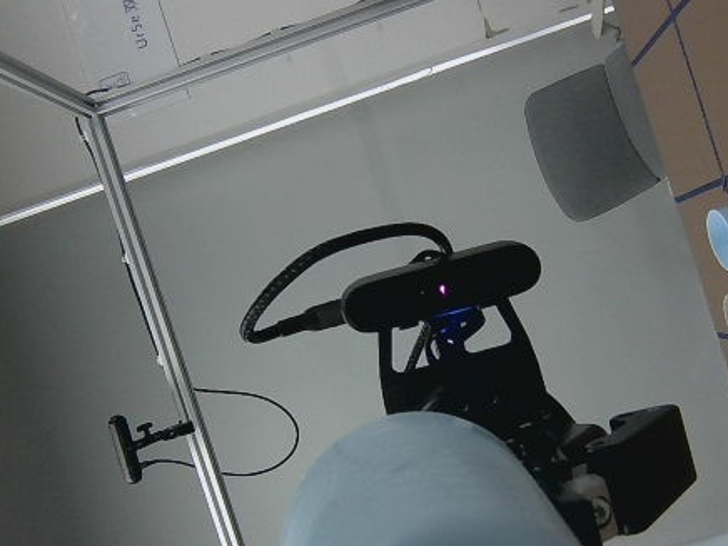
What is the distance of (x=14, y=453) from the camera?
8.374ft

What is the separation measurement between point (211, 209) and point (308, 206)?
0.314 m

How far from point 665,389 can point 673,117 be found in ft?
4.237

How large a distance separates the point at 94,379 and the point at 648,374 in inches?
68.37

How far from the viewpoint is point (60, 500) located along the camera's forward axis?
252.9 centimetres

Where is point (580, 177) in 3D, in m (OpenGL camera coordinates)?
(0.587, 0.258, -2.090)

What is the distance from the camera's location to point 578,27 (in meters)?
2.309

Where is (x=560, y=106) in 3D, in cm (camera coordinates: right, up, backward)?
(53.8, 45.7, -212.3)

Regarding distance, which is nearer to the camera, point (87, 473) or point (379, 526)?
point (379, 526)

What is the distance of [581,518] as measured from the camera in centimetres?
21.3

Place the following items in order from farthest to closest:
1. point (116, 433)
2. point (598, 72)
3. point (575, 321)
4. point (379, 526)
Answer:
point (575, 321), point (598, 72), point (116, 433), point (379, 526)

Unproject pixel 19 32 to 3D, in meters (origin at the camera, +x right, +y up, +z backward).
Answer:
(-1.098, 0.765, -2.555)

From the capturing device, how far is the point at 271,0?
95.84 inches

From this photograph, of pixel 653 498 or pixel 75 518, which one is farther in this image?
pixel 75 518

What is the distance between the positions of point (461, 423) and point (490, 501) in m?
0.056

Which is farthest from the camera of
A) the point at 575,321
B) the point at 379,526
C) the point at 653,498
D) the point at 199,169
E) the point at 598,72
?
the point at 199,169

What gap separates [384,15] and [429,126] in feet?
3.415

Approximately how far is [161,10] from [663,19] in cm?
179.4

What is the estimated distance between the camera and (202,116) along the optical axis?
2496 millimetres

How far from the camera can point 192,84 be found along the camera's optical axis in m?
1.388

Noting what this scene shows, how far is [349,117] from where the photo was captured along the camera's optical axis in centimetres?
241.8

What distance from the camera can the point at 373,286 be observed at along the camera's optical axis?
0.328 metres

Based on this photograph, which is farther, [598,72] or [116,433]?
[598,72]
